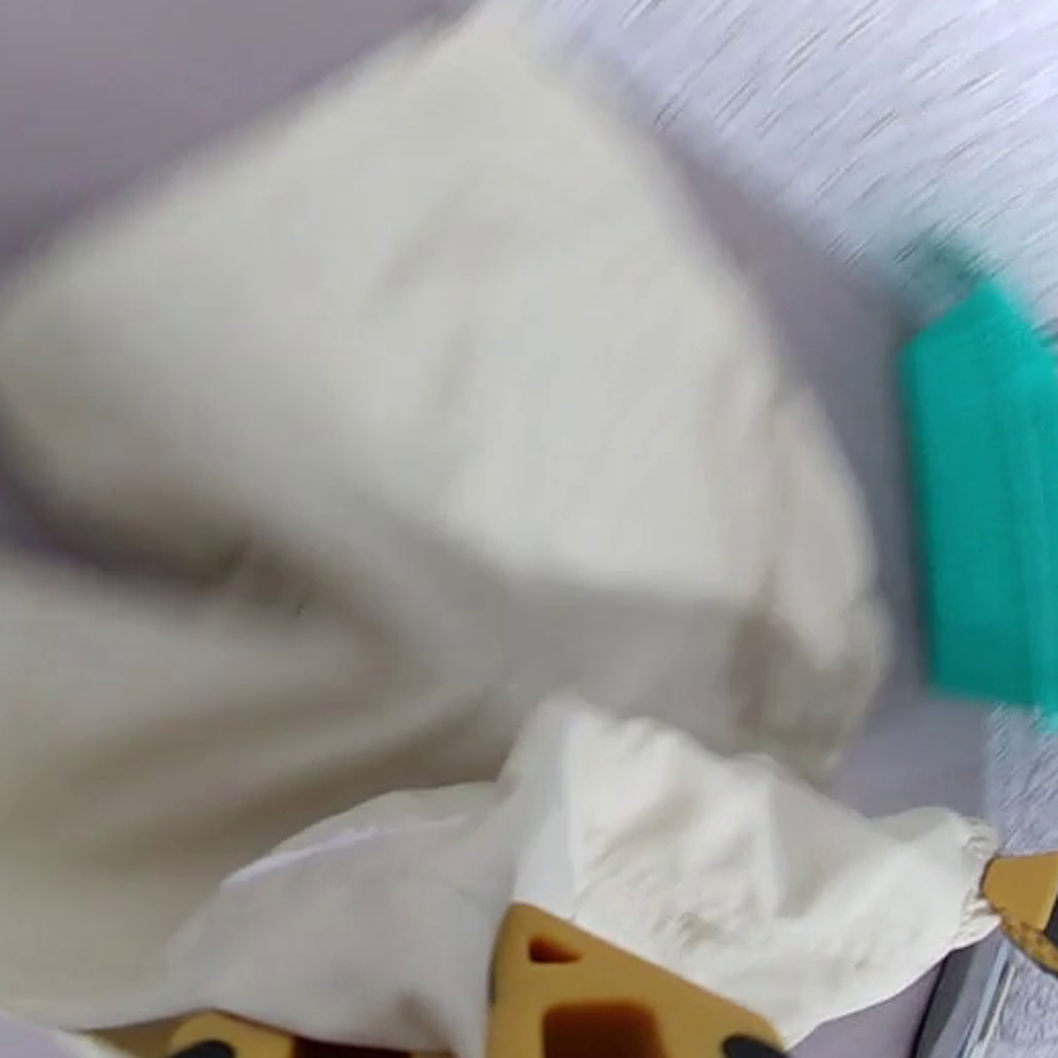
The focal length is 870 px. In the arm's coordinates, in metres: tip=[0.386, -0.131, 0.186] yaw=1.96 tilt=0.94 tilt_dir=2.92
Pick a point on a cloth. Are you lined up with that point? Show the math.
Cloth: pixel (56, 750)
Spot straight below the gripper: (81, 823)
Error right in the image ≈ -0.008 m
Error up in the image ≈ 0.020 m
Image right, in the arm's axes = (cos(yaw), sin(yaw)) = (cos(1.96), sin(1.96)) = (-0.379, 0.925)
Image up, in the arm's axes = (-sin(yaw), cos(yaw)) = (-0.925, -0.379)
Move = error right × image right + error up × image up = -0.008 × (-0.379, 0.925) + 0.020 × (-0.925, -0.379) = (-0.015, -0.015) m
Target = tip + move = (0.386, -0.131) + (-0.015, -0.015) = (0.371, -0.146) m
Length of the move = √((-0.015)² + (-0.015)²) = 0.021 m
Lined up (within 0.02 m)? 0.021 ≥ 0.02, so no
